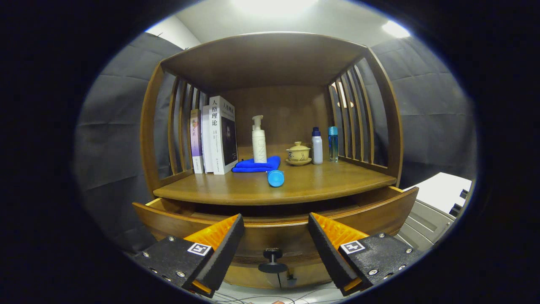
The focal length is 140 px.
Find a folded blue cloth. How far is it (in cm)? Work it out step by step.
Position in the image: (256, 166)
Edge pixels: (232, 168), (280, 162)
Apparent size = √((280 - 232)² + (168 - 162)²) = 48 px
Real size ≈ 14.8 cm
Distance = focal length × real size / apparent size = 140 × 14.8 / 48 = 43.2 cm
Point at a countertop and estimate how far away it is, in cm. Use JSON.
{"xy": [321, 183], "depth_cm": 25.5}
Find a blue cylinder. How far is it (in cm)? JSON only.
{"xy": [276, 177], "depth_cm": 26.0}
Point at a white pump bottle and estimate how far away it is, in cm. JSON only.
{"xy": [258, 142], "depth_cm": 44.0}
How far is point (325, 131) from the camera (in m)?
0.54
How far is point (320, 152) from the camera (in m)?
0.43
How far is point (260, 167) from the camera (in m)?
0.40
